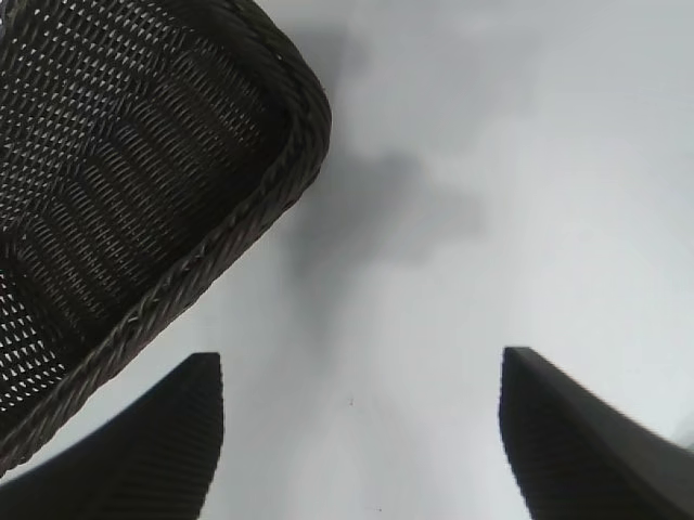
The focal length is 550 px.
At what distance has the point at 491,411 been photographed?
29.0cm

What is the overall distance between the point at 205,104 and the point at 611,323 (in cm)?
26.8

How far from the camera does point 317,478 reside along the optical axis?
1.020 feet

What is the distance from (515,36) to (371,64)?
8.2 cm

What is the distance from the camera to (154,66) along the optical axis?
364mm

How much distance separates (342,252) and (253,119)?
10.2 cm

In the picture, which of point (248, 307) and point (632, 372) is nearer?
point (632, 372)

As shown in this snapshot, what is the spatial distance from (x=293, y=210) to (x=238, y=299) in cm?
6.4

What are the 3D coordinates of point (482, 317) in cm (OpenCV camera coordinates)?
(7.0, 3.7, 29.6)

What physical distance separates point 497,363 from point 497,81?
153 mm

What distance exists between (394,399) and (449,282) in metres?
0.071

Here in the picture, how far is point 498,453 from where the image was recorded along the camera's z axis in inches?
11.28

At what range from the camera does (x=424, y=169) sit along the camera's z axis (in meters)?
0.314

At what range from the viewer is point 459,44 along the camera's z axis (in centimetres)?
31.7

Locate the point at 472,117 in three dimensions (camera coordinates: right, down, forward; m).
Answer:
(0.068, -0.073, 0.310)

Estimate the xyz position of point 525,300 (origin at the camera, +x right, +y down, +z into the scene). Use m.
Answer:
(0.091, 0.028, 0.291)

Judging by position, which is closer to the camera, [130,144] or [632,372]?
[632,372]

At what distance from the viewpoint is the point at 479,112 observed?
1.014 feet

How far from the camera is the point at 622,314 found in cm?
27.7

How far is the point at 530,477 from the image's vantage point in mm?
103

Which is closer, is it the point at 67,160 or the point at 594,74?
the point at 594,74
